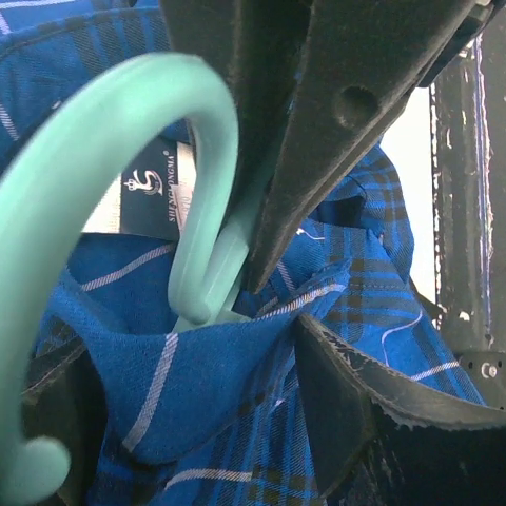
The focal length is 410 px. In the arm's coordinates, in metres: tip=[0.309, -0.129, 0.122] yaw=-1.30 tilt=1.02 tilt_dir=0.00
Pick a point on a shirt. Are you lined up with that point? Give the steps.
Shirt: pixel (206, 429)
Going straight down, the gripper lands at: (208, 325)
Error right in the image ≈ -0.007 m
Error up in the image ≈ -0.031 m
Image right, in the arm's axes = (cos(yaw), sin(yaw)) = (cos(-1.30), sin(-1.30)) = (0.267, -0.964)
Image up, in the arm's axes = (-sin(yaw), cos(yaw)) = (0.964, 0.267)
Move = error right · image right + error up · image up = -0.007 · (0.267, -0.964) + (-0.031) · (0.964, 0.267) = (-0.032, -0.002) m
Goal = tip + move = (0.309, -0.129) + (-0.032, -0.002) = (0.277, -0.131) m
Length of the move = √((-0.032)² + (-0.002)²) = 0.032 m
Lined up (within 0.02 m)? 0.032 ≥ 0.02, so no
